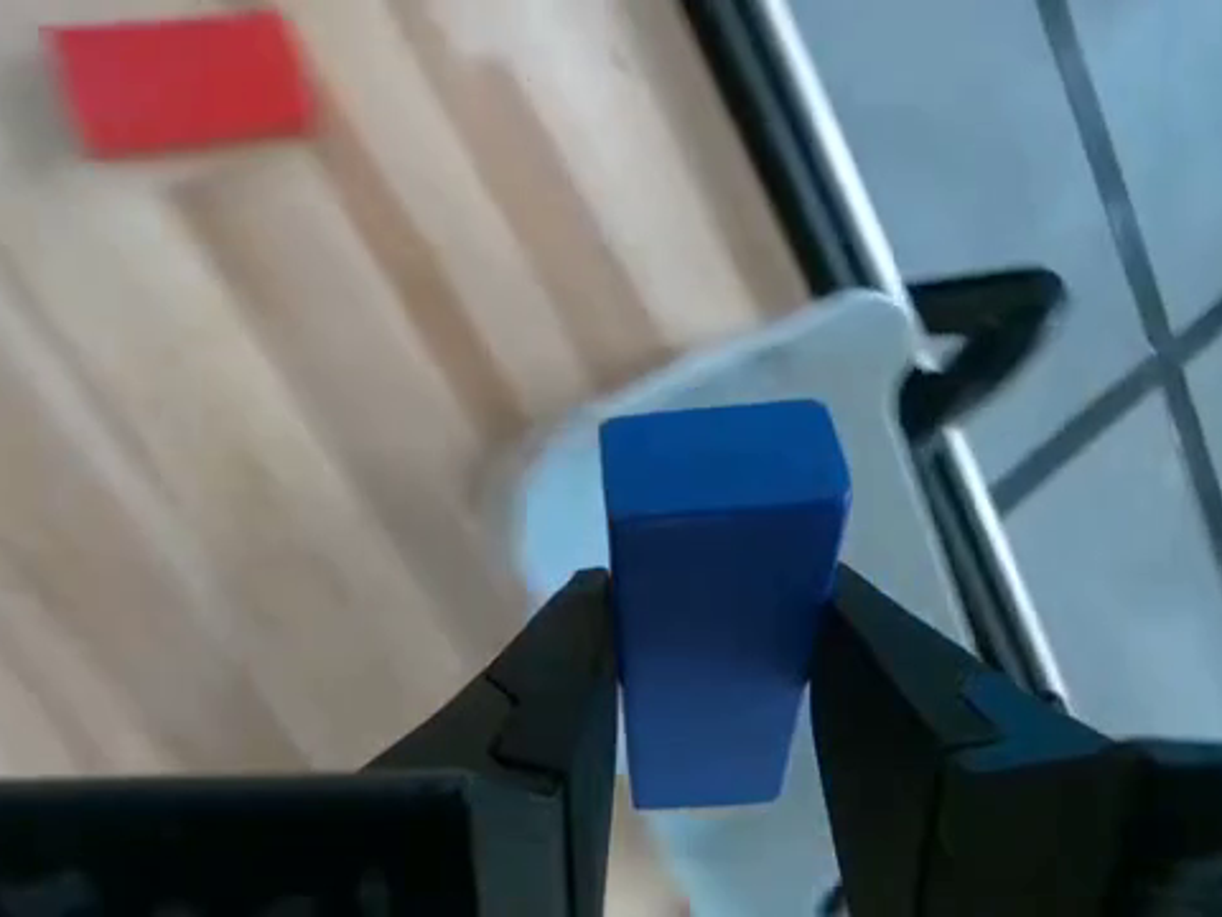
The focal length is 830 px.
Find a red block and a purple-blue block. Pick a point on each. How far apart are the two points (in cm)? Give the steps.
Red block: pixel (182, 85), depth ≈ 22.4 cm
Purple-blue block: pixel (724, 475), depth ≈ 8.4 cm
Offset across the image ≈ 16.8 cm
Depth offset = 22.4 - 8.4 = 14.0 cm
Total distance = √(offset across the image² + depth offset²) = √(16.8² + 14.0²) = 21.9 cm
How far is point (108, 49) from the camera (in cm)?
21.6
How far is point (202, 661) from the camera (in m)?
0.253
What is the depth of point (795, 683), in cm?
9.0
